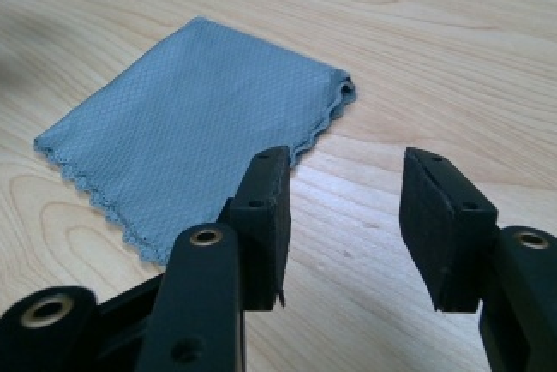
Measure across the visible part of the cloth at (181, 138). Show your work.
Real size: about 12.8 cm
Endpoints: (96, 205), (292, 53)
Apparent size = sqrt((292 - 96)^2 + (205 - 53)^2) = 248 px
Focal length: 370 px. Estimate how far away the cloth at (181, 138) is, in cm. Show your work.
Depth = focal length * real size / apparent size = 370 * 12.8 / 248 = 19.1 cm
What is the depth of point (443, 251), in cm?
7.7
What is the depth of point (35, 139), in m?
0.19
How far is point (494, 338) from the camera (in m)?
0.07
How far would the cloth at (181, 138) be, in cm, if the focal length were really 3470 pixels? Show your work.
Depth = focal length * real size / apparent size = 3470 * 12.8 / 248 = 179.1 cm
